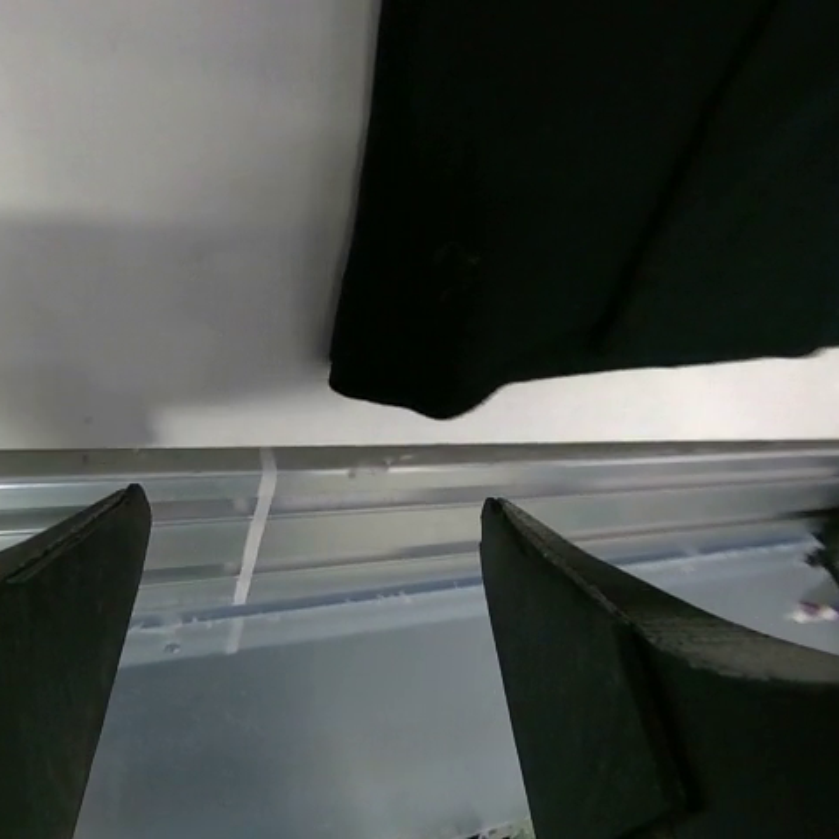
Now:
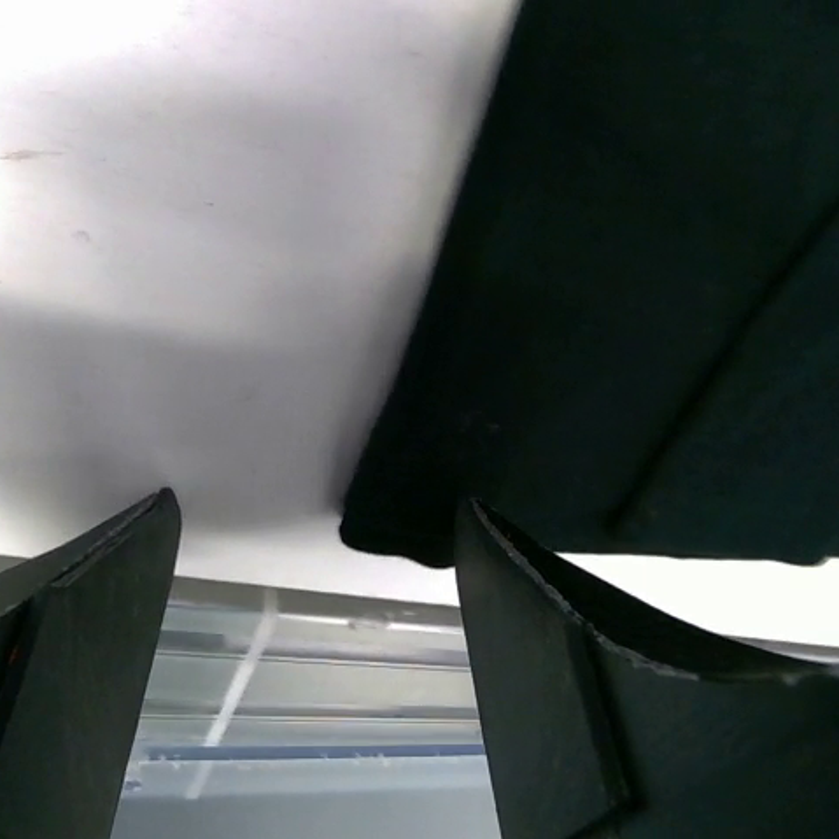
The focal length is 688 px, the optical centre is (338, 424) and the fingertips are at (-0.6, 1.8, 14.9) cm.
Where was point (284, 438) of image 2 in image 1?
[256, 294]
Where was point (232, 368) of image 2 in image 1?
[185, 230]
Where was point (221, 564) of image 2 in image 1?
[215, 427]
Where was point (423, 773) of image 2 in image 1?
[444, 605]
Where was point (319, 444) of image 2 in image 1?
[292, 298]
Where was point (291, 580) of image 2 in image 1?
[287, 435]
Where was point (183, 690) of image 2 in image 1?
[201, 555]
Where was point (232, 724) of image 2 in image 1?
[254, 581]
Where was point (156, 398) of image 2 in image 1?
[113, 273]
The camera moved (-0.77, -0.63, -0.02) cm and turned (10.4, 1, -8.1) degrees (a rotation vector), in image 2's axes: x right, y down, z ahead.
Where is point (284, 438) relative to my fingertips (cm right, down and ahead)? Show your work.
In image 1: (256, 294)
Lens distortion: small
Without the rotation = (256, 294) rotated by (-10.4, -1, 8.1) degrees = (256, 409)
Shift in y = 409 − 438 = -29 px
Pixels from centre = 409 − 424 = -15 px
Depth = (focal length × move down − pixels from centre × move ahead) ÷ shift = (688 × (-0.63) − (-15) × (-0.02)) ÷ (-29) = (-433.44 − 0.3) ÷ (-29) = -433.74 ÷ (-29) = 15.0 cm
Right of the camera = (x − centre x) × depth ÷ focal length = (284 − 338) × 15.0 ÷ 688 = -1.2 cm
Down from the camera = (y − centre y) × depth ÷ focal length = (438 − 424) × 15.0 ÷ 688 = 0.3 cm
From the fingertips = (right, down, depth) − fingertips = (-1.2, 0.3, 15.0) − (-0.6, 1.8, 14.9) = (-0.6, -1.5, 0.1) cm
Is that point where the fingertips would close? maybe
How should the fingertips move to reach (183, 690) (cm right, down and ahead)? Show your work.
In image 1: (201, 555)
Lens distortion: small
Without the rotation = (201, 555) rotated by (-10.4, -1, 8.1) degrees = (154, 668)
Shift in x = 154 − 183 = -29 px
Pixels from centre = 154 − 338 = -184 px
Depth = (focal length × move right − pixels from centre × move ahead) ÷ shift = (688 × (-0.77) − (-184) × (-0.02)) ÷ (-29) = (-529.76 − 3.68) ÷ (-29) = -533.44 ÷ (-29) = 18.4 cm
Right of the camera = (x − centre x) × depth ÷ focal length = (183 − 338) × 18.4 ÷ 688 = -4.1 cm
Down from the camera = (y − centre y) × depth ÷ focal length = (690 − 424) × 18.4 ÷ 688 = 7.1 cm
From the fingertips = (right, down, depth) − fingertips = (-4.1, 7.1, 18.4) − (-0.6, 1.8, 14.9) = (-3.5, 5.3, 3.5) cm
Is that point where the fingertips would close? no
